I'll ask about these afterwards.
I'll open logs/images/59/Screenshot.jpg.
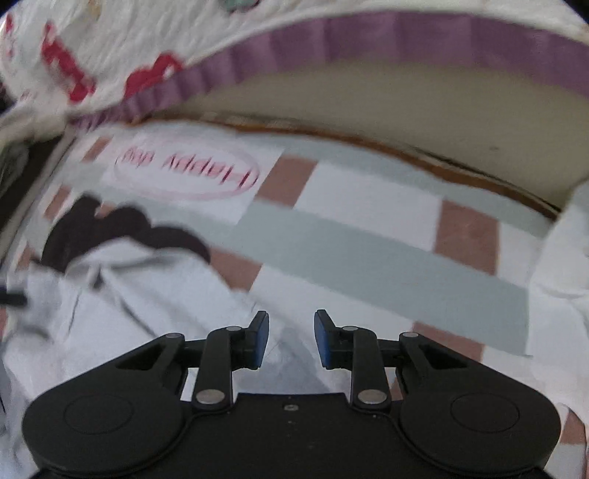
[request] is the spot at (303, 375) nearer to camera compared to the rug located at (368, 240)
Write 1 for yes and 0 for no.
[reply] 1
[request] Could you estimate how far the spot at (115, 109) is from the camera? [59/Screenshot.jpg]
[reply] The spot at (115, 109) sits about 39.4 cm away.
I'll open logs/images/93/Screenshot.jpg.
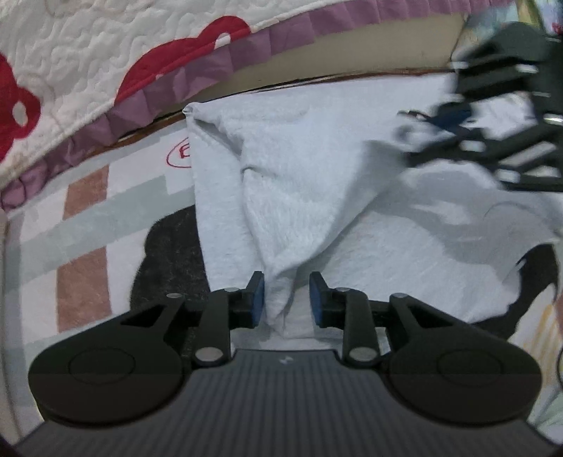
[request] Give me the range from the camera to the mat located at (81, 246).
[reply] Its depth is about 21.2 cm.
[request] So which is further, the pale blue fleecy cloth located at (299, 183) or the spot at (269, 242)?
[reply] The pale blue fleecy cloth located at (299, 183) sits farther back.
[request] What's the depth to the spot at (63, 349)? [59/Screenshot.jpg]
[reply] 20.6 cm from the camera.
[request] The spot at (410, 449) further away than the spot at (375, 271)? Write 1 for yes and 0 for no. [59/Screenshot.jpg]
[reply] 0
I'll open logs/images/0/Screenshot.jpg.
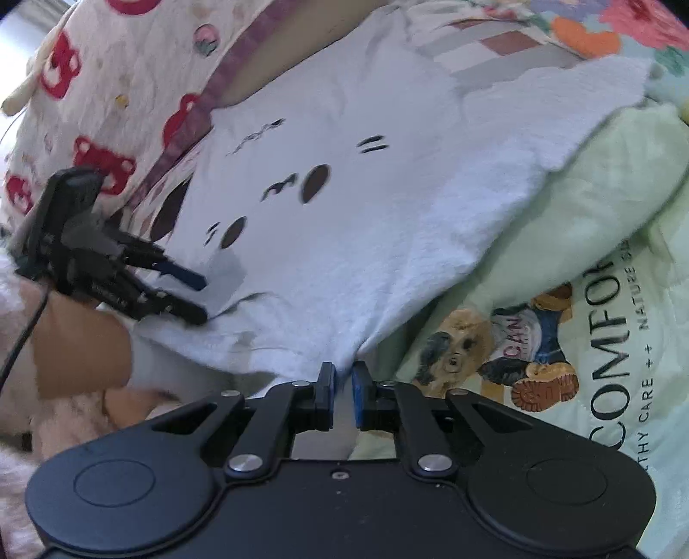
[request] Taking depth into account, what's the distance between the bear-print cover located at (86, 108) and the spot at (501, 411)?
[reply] About 101.5 cm.
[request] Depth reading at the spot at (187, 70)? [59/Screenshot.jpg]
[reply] The camera is 28.6 cm from the spot at (187, 70).
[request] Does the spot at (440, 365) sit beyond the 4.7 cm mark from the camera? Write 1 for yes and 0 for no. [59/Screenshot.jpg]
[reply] 1
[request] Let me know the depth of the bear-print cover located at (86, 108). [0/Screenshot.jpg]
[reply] It's roughly 56.8 cm from the lens.
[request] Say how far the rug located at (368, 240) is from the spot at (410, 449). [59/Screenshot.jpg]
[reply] The distance is about 19.5 cm.
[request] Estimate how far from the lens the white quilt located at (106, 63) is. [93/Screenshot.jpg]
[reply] Maybe 23.1 cm.
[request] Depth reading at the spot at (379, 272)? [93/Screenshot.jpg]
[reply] I'd estimate 18.4 cm.
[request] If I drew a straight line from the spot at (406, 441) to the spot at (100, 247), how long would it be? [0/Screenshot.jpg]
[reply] Estimated: 30.5 cm.
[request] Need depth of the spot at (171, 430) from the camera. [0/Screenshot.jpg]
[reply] Close to 7.0 cm.
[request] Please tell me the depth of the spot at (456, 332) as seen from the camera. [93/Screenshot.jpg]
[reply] It's roughly 6.2 cm from the lens.
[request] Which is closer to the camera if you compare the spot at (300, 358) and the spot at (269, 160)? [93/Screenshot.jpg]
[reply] Going with the spot at (300, 358).
